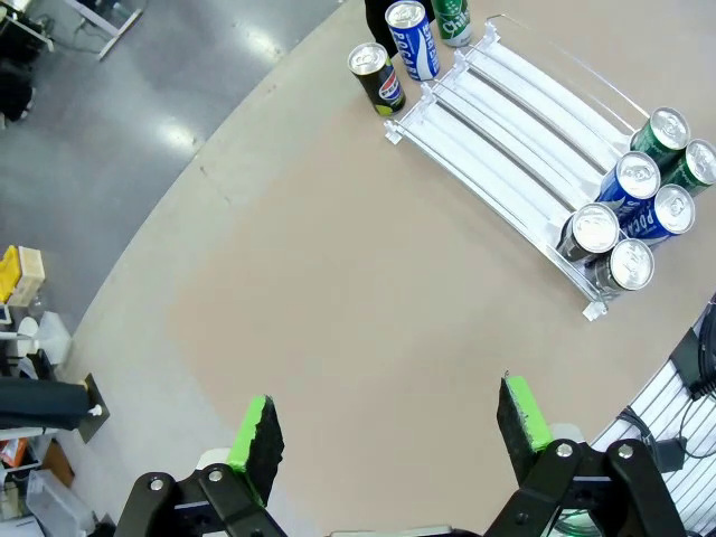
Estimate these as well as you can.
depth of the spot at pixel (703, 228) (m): 0.41
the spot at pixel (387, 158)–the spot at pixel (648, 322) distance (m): 0.43
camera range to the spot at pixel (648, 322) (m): 0.43
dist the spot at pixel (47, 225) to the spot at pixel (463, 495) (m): 2.90
